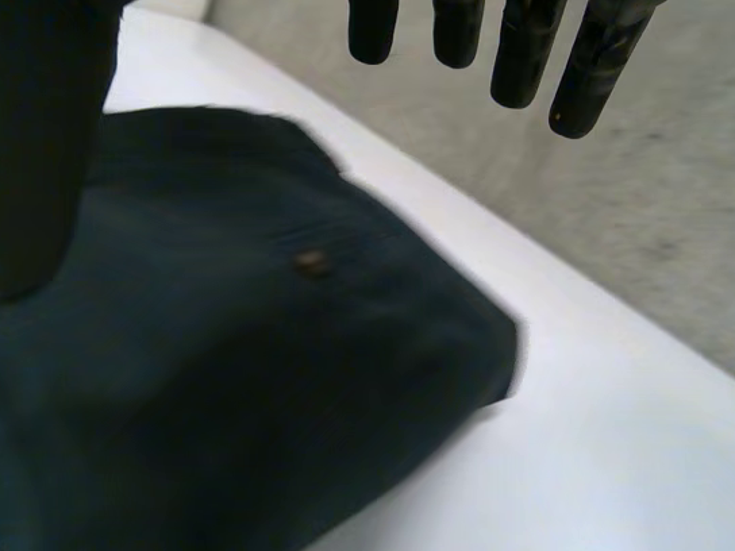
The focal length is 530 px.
How far is the small button at 314,261 from me, looking through this camera? (in inches)

Depth: 9.4 inches.

Compute the depth of the point at 418,499 in camera coordinates. (in inches)

Roughly 9.4 inches from the viewpoint.

Tell me how far into the scene the point at 603,266 sits, measured from the camera. (in inches)

Close to 24.4 inches.

Between the small button at 314,261 and the point at 603,266, how far is it? (in inches)

I get 19.0 inches.

Which of the two, the point at 362,345 or the point at 637,192, is further from the camera?

The point at 637,192.

In the actual world, the point at 637,192 is how far from the point at 418,499? (in inches)

Approximately 18.9 inches.

